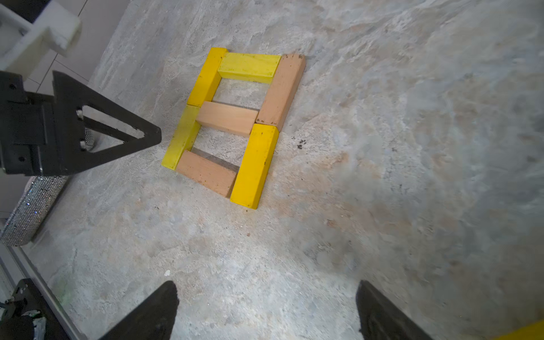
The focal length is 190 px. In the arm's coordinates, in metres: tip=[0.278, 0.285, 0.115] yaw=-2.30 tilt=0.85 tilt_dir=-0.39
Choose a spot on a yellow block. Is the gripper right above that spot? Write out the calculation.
Yellow block: at (252, 172)
Spot straight below the gripper: (302, 269)
Error right in the image ~ -0.048 m
Error up in the image ~ 0.093 m
Image right, in the arm's axes = (cos(yaw), sin(yaw)) = (cos(-2.30), sin(-2.30)) = (-0.666, -0.746)
Image up, in the arm's axes = (-sin(yaw), cos(yaw)) = (0.746, -0.666)
Move = error right * image right + error up * image up = -0.048 * (-0.666, -0.746) + 0.093 * (0.746, -0.666) = (0.101, -0.026) m
New position = tip + move = (0.278, 0.285) + (0.101, -0.026) = (0.379, 0.259) m
Distance to move = sqrt(0.101**2 + (-0.026)**2) = 0.104 m
Lined up (within 0.02 m)? 0.104 >= 0.02, so no
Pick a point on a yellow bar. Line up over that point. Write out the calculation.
Yellow bar: at (186, 132)
Spot straight below the gripper: (302, 269)
Error right in the image ~ -0.150 m
Error up in the image ~ 0.161 m
Image right, in the arm's axes = (cos(yaw), sin(yaw)) = (cos(-2.30), sin(-2.30)) = (-0.666, -0.746)
Image up, in the arm's axes = (-sin(yaw), cos(yaw)) = (0.746, -0.666)
Move = error right * image right + error up * image up = -0.150 * (-0.666, -0.746) + 0.161 * (0.746, -0.666) = (0.220, 0.005) m
New position = tip + move = (0.278, 0.285) + (0.220, 0.005) = (0.498, 0.290) m
Distance to move = sqrt(0.220**2 + 0.005**2) = 0.220 m
Lined up to begin with (within 0.02 m)? 0.220 >= 0.02, so no
